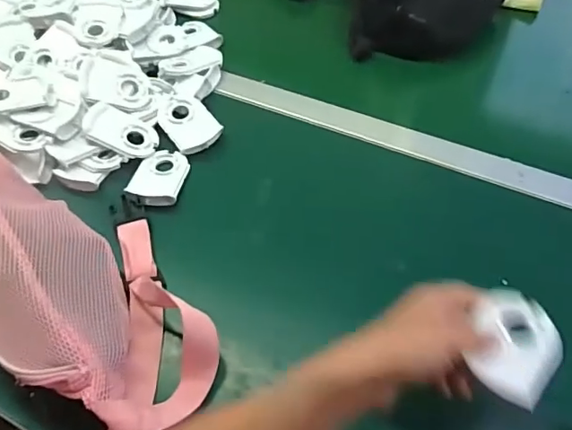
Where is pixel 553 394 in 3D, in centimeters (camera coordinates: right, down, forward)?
(23.5, 15.8, 45.5)

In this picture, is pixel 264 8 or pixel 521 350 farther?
pixel 264 8

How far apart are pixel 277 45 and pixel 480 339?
74.4 cm

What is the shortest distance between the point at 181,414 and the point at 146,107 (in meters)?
0.39

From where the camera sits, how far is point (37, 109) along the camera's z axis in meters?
0.60

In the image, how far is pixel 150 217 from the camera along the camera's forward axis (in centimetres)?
55.5

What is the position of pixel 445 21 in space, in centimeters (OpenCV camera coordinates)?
(22.5, -27.2, 74.8)

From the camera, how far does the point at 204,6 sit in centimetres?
81.1

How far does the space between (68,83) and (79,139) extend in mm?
73

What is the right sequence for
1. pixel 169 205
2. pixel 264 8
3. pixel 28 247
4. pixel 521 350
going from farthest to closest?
1. pixel 264 8
2. pixel 169 205
3. pixel 28 247
4. pixel 521 350

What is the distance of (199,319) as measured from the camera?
1.403 feet

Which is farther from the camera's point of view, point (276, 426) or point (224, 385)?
point (224, 385)

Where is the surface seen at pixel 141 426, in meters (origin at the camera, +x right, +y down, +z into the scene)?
(-0.111, 0.162, 0.389)

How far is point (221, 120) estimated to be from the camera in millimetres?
649

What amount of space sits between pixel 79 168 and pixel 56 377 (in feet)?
0.91

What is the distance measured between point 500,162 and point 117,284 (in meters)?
0.44

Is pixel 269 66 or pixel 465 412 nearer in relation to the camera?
pixel 465 412

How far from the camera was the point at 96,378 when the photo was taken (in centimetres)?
38.7

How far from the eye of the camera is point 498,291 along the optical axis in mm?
405

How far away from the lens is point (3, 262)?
1.375 feet

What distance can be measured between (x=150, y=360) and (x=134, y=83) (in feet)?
1.18

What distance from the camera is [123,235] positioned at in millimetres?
531

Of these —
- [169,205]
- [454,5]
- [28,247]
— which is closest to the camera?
[28,247]
